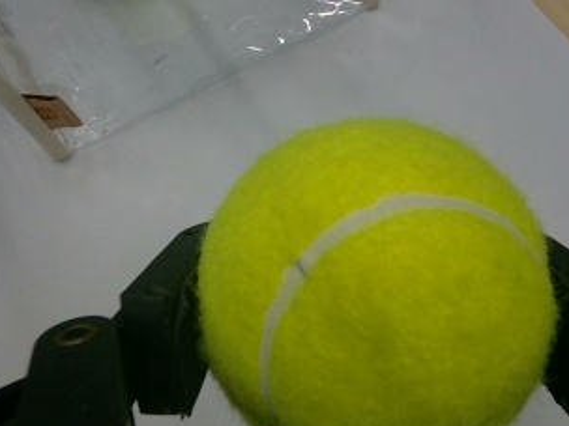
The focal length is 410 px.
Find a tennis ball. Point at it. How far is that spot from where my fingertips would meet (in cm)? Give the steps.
Where the fingertips would meet: pixel (357, 247), depth ≈ 11.2 cm
Tennis ball: pixel (379, 309), depth ≈ 5.5 cm
Forward = object depth − fingertip depth = 5.5 − 11.2 = -5.7 cm
Right of the fingertips ≈ -0.2 cm
Down from the fingertips ≈ 0.5 cm
Total distance = √(forward² + right² + down²) = √((-5.7)² + (-0.2)² + 0.5²) = 5.7 cm
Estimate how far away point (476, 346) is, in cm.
5.7
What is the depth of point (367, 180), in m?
0.060
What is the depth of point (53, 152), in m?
0.252
